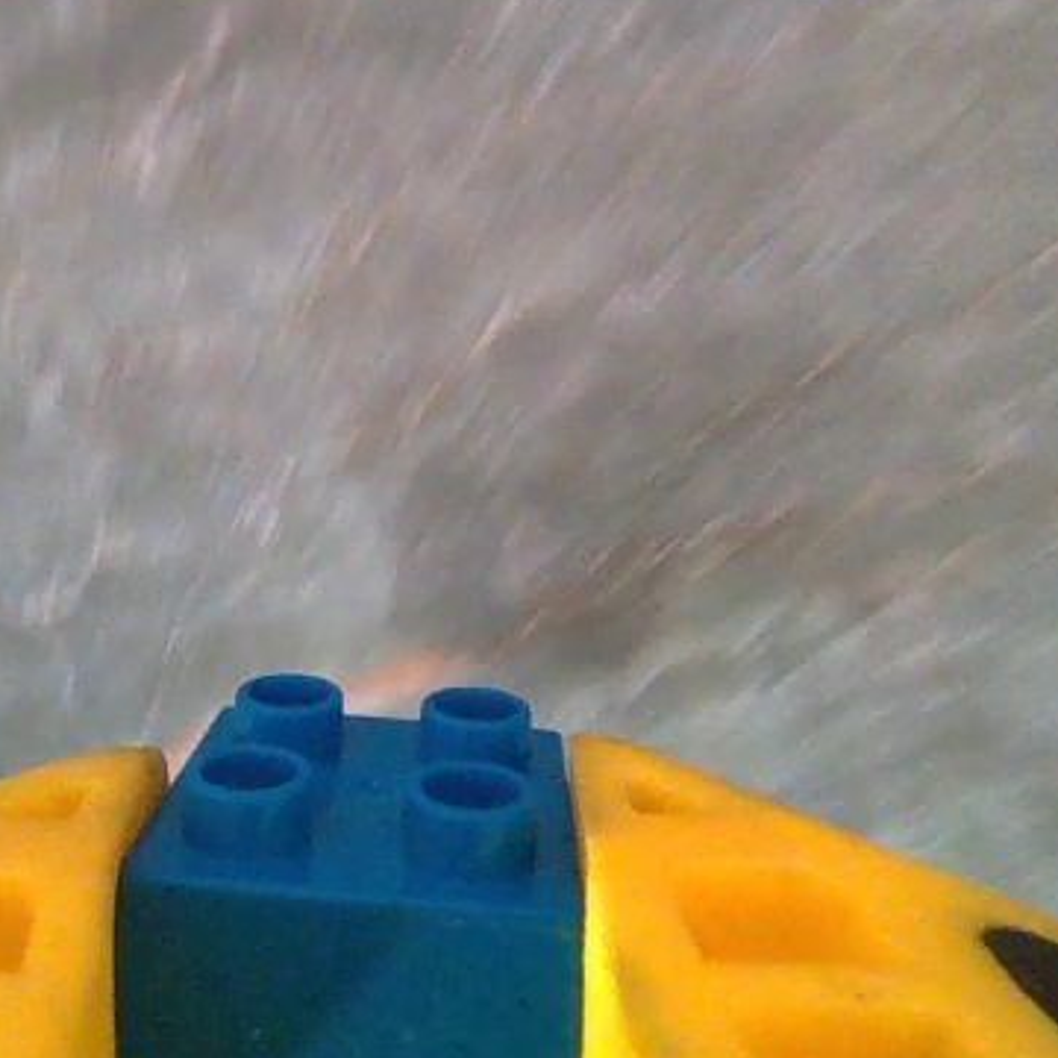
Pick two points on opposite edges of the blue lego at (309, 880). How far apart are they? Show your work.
Actual size ≈ 2.8 cm
Endpoints: (121, 880), (577, 880)
Apparent size = 577 − 121 = 456 px
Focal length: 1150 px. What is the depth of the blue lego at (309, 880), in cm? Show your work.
Distance = focal length × actual size ÷ apparent size = 1150 × 2.8 ÷ 456 = 7.1 cm
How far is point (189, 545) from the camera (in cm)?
16.7
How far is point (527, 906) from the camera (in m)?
0.069
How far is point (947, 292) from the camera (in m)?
0.143
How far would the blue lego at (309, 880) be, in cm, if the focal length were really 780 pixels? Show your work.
Distance = focal length × actual size ÷ apparent size = 780 × 2.8 ÷ 456 = 4.8 cm
